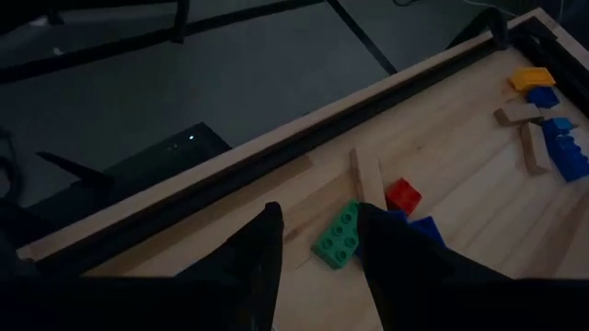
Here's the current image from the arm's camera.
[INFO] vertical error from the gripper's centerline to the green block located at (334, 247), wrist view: 10.7 cm down
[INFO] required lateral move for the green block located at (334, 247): right
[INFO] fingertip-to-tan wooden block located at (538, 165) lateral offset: 32.0 cm right
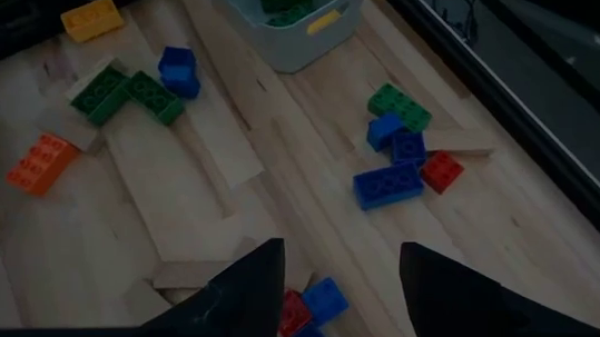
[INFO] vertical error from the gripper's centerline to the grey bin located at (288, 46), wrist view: 6.6 cm up
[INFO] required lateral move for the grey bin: left
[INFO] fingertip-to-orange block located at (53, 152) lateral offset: 28.5 cm left
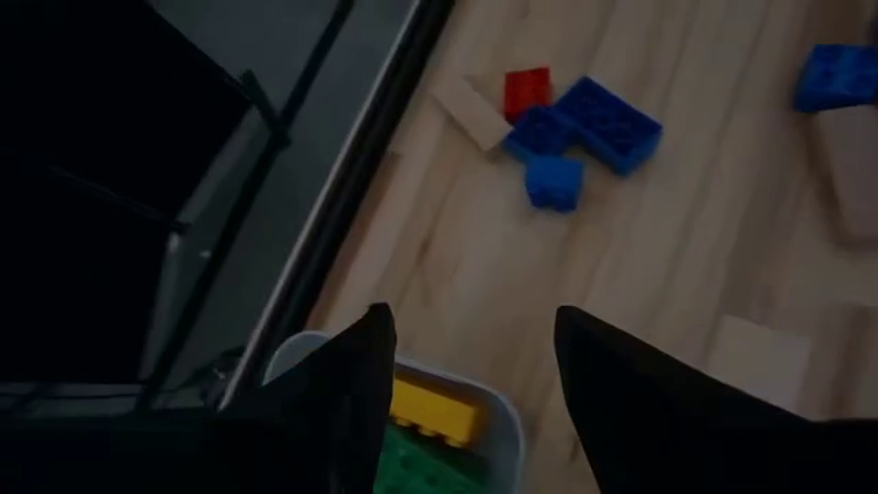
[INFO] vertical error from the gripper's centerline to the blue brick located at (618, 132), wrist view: 3.1 cm up
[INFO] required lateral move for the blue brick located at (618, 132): right
